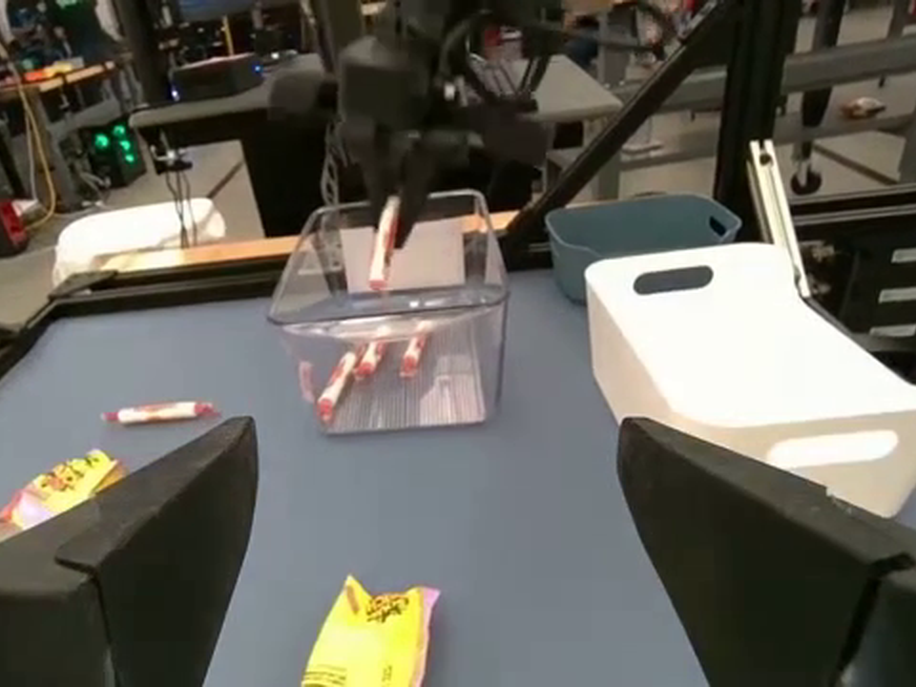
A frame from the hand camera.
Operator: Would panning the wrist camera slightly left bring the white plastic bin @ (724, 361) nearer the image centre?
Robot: No.
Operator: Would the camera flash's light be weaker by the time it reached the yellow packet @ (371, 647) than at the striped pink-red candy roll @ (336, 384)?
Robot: No.
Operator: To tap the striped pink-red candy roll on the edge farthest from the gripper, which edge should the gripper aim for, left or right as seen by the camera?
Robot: Left.
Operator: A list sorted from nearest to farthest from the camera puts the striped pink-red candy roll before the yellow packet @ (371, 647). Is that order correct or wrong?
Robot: Wrong.
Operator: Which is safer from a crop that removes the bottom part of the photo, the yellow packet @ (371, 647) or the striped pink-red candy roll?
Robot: The striped pink-red candy roll.
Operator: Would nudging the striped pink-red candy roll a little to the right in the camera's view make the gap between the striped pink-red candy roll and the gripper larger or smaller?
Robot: Smaller.
